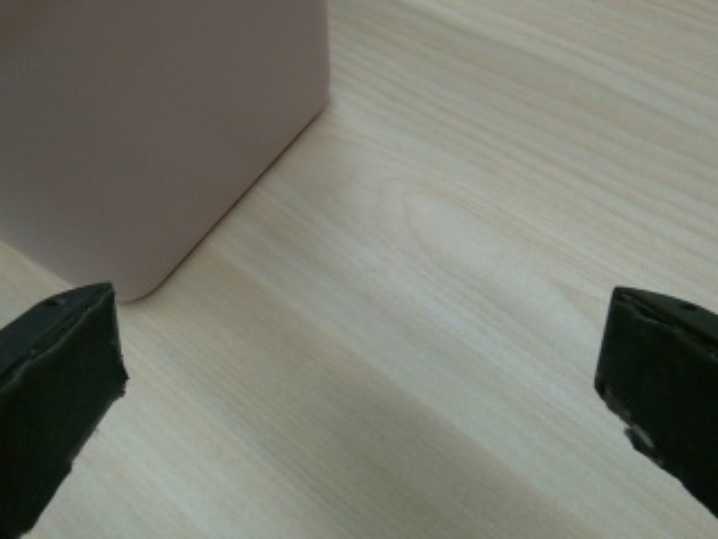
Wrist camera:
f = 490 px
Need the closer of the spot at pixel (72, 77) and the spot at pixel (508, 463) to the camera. The spot at pixel (72, 77).
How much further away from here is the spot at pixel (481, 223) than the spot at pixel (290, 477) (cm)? About 4.0 cm.
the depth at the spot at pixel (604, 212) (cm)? About 20.9 cm.
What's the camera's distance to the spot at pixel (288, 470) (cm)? About 16.9 cm.
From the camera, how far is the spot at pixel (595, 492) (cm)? About 16.7 cm.
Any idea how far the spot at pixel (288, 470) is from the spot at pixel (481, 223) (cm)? About 12.3 cm.
